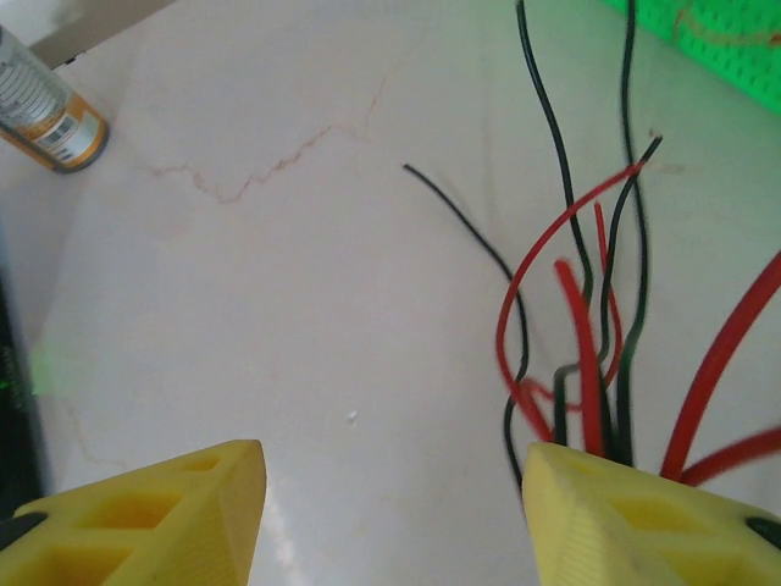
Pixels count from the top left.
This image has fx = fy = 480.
**With x increasing rightward, is the step dx from the image centre to the small bottle near x=46, y=121 positive?**
no

**Mirror this picture across its horizontal midline: is the small bottle near x=46, y=121 now right or left of centre?**
left

